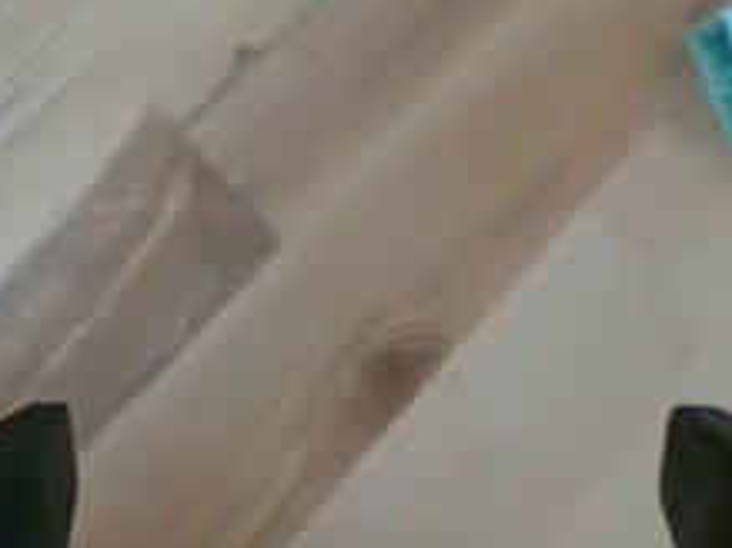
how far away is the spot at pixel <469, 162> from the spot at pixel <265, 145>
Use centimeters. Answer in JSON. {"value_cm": 4.8}
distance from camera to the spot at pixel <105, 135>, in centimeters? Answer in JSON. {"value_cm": 22.3}
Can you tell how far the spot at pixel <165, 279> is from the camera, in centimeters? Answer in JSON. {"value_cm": 22.3}
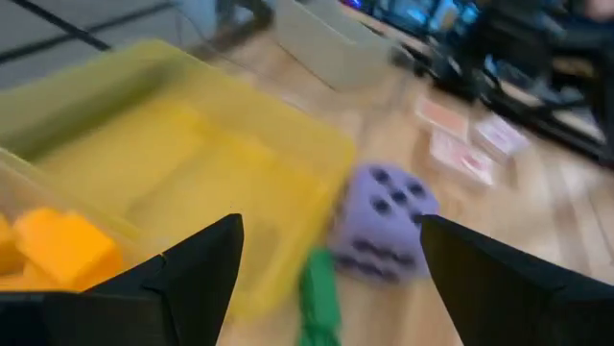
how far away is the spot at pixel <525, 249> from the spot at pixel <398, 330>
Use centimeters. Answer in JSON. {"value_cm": 22.2}
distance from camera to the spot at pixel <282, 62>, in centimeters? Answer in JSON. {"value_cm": 50.3}
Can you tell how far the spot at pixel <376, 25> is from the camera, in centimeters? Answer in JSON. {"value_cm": 73.2}
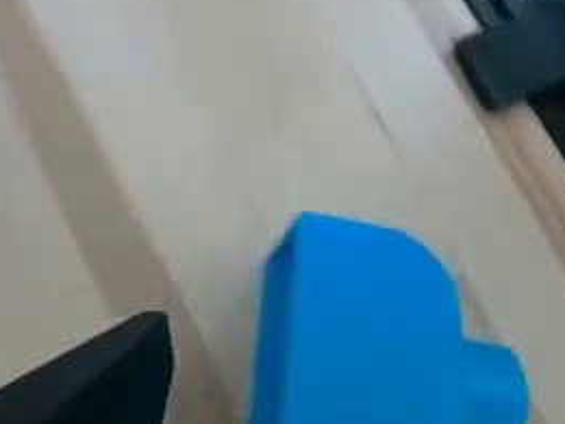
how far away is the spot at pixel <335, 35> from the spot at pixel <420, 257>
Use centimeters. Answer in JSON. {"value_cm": 8.7}
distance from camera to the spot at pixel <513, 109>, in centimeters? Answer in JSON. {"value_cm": 21.5}
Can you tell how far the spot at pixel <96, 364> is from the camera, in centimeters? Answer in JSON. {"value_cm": 8.7}
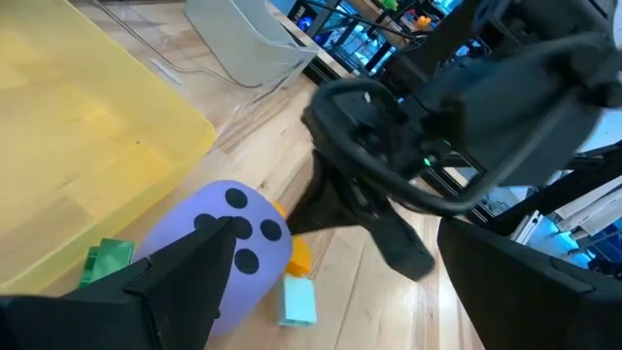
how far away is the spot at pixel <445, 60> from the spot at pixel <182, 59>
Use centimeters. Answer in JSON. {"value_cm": 39.5}
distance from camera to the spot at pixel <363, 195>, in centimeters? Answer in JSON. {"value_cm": 24.4}
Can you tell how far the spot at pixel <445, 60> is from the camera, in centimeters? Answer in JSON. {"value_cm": 49.8}
